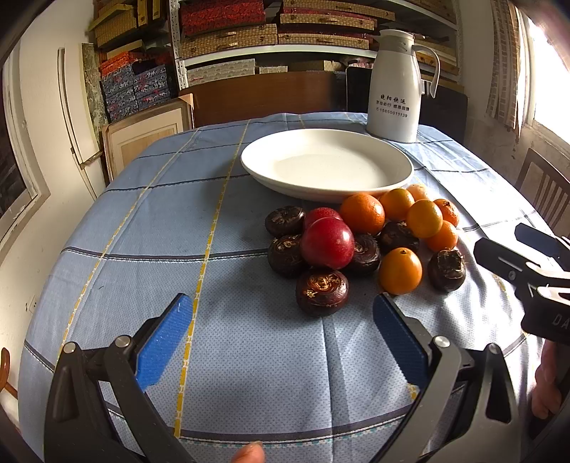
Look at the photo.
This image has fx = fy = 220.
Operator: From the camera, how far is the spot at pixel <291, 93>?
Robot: About 1039 millimeters.
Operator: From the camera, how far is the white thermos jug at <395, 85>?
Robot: About 366 millimeters.
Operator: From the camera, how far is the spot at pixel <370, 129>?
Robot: About 488 millimeters.
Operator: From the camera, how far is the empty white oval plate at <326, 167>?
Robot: About 326 millimeters.
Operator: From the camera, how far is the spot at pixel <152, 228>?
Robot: About 251 millimeters.
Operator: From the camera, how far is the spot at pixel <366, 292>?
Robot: About 167 millimeters.
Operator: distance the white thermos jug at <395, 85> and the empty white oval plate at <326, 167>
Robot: About 309 millimeters.
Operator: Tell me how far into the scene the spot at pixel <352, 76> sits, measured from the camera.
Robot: About 926 millimeters.
